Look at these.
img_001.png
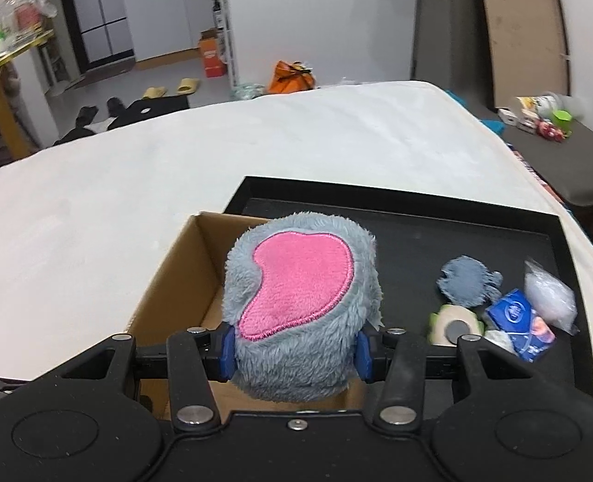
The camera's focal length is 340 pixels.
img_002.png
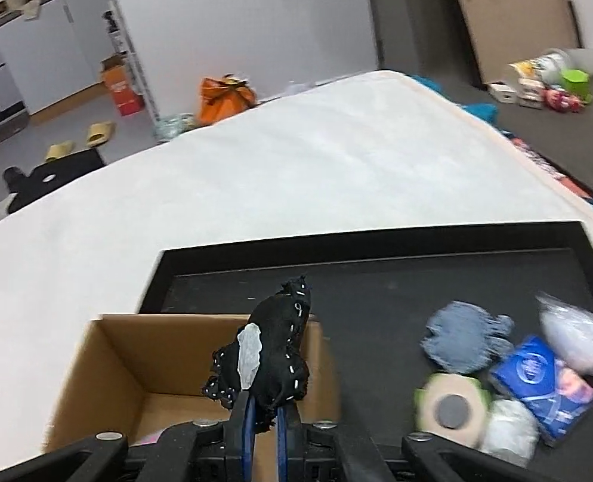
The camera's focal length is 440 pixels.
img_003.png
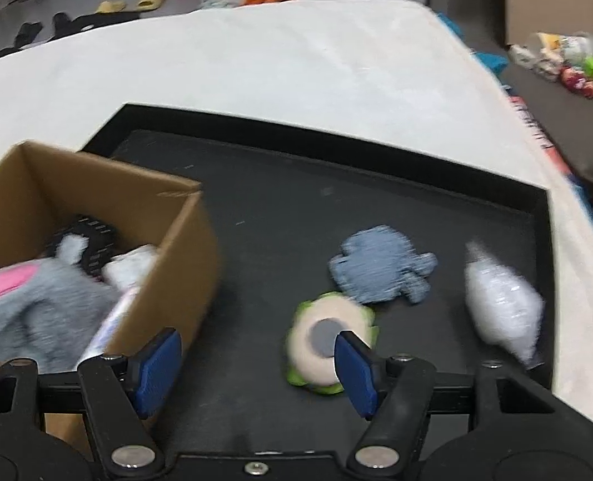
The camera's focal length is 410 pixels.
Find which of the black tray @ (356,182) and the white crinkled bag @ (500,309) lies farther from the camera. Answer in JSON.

{"result": "black tray"}

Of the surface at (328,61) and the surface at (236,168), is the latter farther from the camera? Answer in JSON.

{"result": false}

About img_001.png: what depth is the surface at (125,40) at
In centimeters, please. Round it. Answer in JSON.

{"result_cm": 248}

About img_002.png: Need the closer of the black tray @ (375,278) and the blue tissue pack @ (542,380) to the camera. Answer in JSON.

{"result": "blue tissue pack"}

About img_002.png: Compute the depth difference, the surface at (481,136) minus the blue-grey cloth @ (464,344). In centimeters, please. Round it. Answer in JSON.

{"result_cm": 22}

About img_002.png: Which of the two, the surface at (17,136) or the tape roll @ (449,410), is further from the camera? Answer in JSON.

{"result": "surface at (17,136)"}

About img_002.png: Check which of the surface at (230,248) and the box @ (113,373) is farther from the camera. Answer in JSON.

{"result": "surface at (230,248)"}

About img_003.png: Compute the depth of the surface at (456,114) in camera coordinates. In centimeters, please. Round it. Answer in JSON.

{"result_cm": 42}

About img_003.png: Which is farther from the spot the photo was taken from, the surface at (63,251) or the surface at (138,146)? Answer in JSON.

{"result": "surface at (138,146)"}

